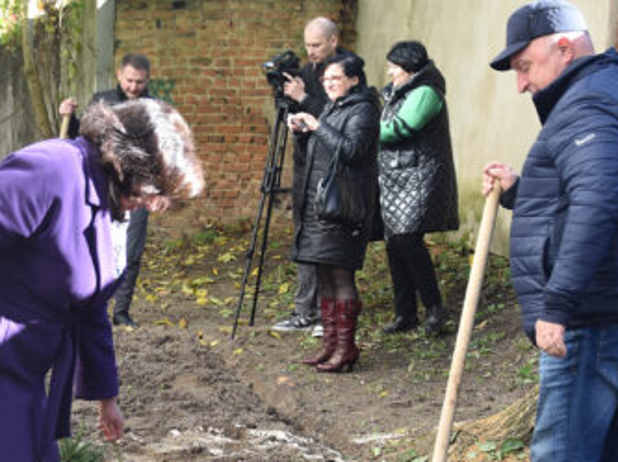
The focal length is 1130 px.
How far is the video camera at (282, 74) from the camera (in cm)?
786.3
